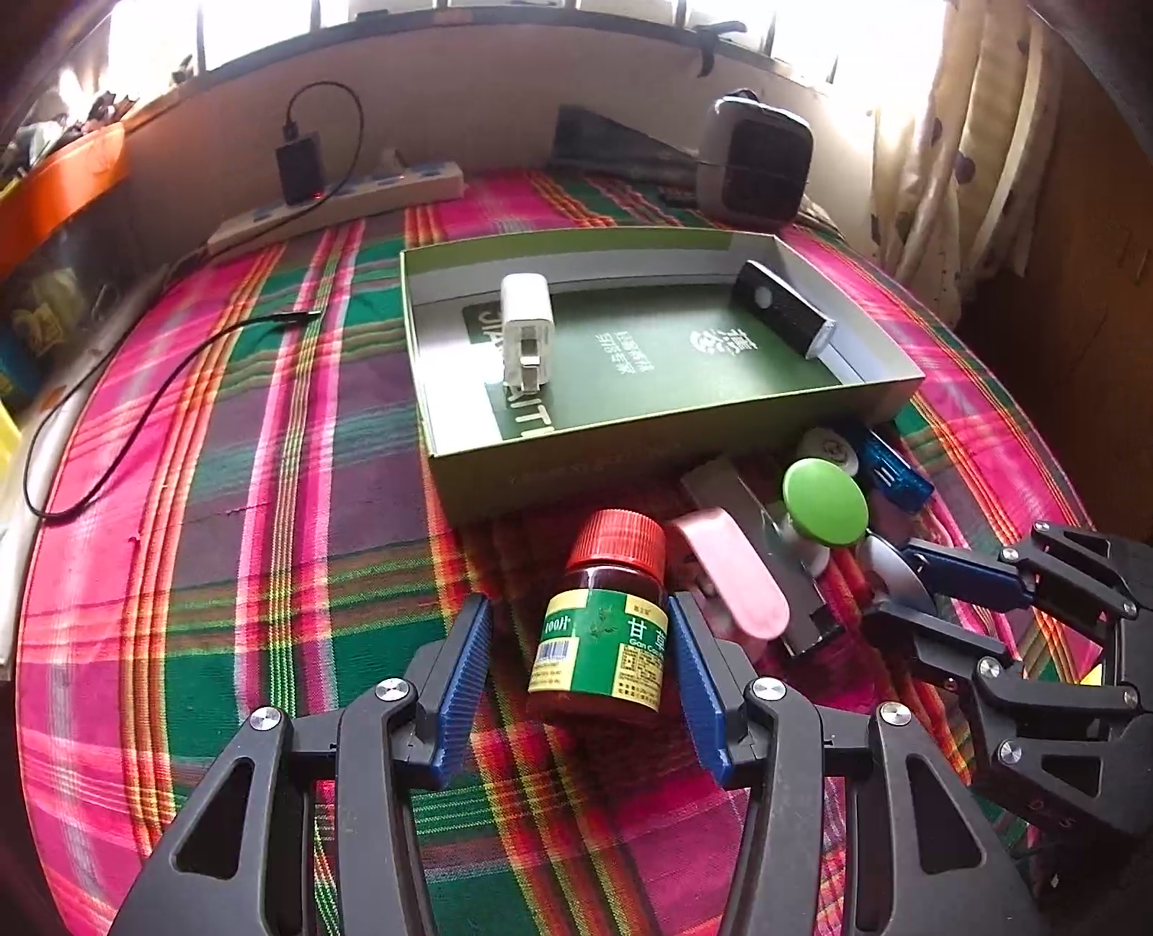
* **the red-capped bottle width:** 1.2 inches
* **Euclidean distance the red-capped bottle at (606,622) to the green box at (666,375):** 5.2 inches
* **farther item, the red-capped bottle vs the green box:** the green box
